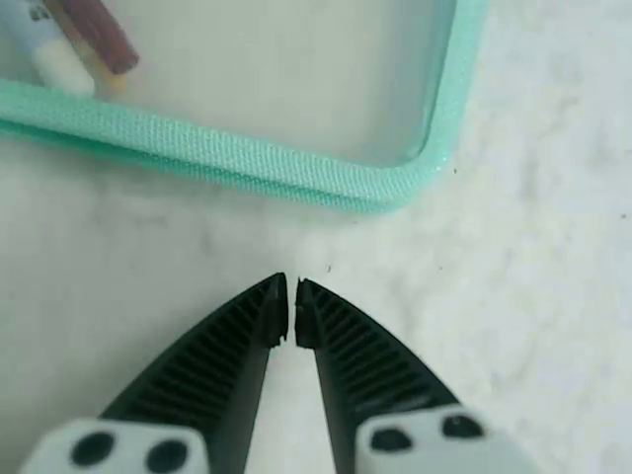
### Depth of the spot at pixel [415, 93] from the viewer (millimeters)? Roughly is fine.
182

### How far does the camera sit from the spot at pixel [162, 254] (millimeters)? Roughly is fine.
170

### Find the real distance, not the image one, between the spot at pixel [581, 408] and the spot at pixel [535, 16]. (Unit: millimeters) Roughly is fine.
170

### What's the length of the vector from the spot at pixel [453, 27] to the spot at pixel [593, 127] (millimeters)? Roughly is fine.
78

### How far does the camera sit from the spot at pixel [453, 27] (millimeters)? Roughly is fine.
179

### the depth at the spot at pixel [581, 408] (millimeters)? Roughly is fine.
189

